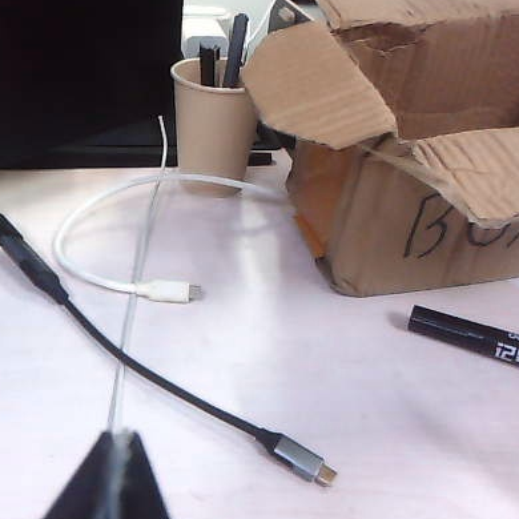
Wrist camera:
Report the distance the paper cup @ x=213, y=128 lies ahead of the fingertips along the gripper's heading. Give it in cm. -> 35.4 cm
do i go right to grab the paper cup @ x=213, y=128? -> yes
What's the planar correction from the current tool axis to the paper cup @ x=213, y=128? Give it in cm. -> 2.9 cm right / 8.3 cm down
